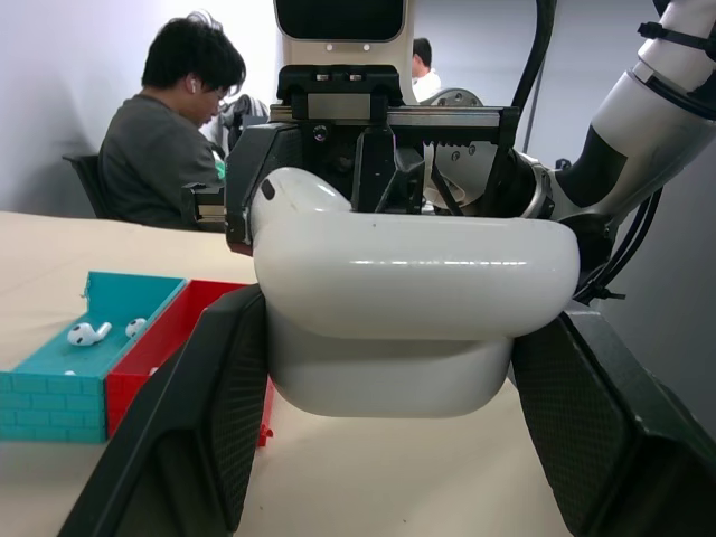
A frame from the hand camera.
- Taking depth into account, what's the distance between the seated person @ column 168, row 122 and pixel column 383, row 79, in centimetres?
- Roughly 91.3 centimetres.
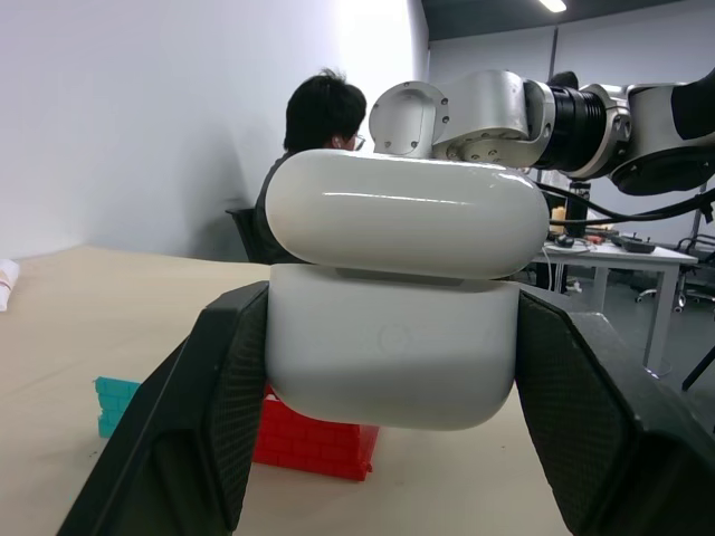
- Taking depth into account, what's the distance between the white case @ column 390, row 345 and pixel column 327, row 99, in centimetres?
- Roughly 108.6 centimetres.
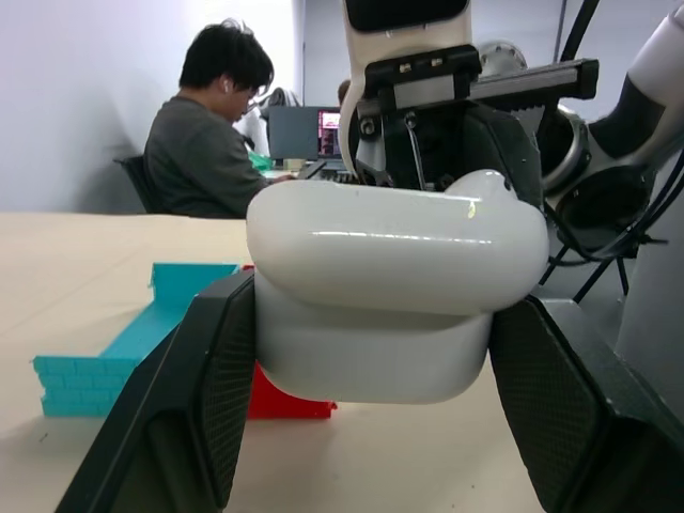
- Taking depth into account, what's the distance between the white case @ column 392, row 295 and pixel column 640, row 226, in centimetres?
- Roughly 29.4 centimetres.
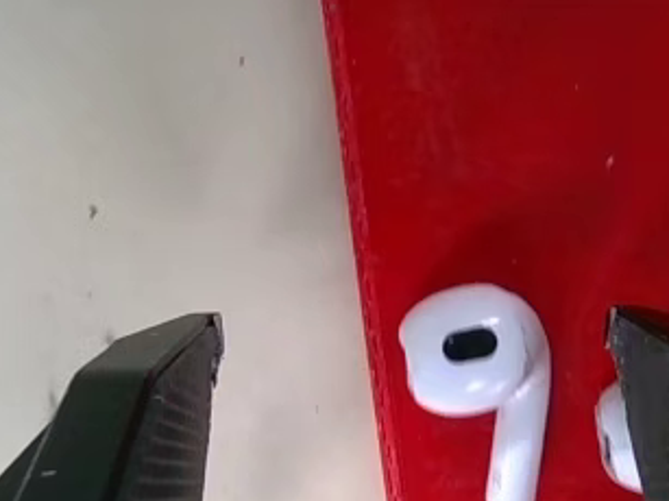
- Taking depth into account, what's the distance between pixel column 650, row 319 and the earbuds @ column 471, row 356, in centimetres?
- Roughly 2.2 centimetres.
